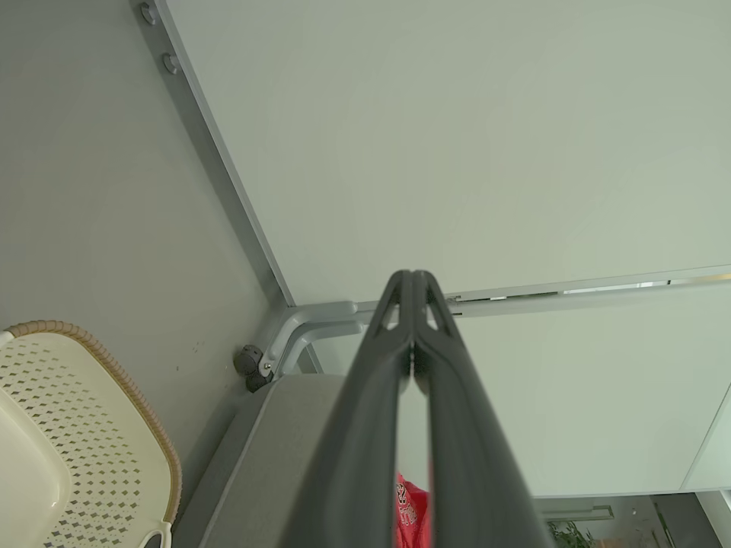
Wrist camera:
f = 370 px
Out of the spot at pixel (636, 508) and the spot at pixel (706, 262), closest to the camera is the spot at pixel (706, 262).
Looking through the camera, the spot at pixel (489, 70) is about 605 millimeters away.
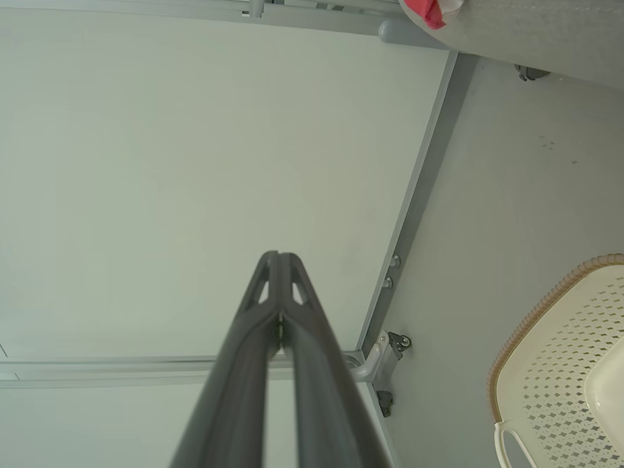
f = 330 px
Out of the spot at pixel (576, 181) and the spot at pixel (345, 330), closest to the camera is the spot at pixel (576, 181).
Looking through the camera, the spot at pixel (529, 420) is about 461 millimeters away.
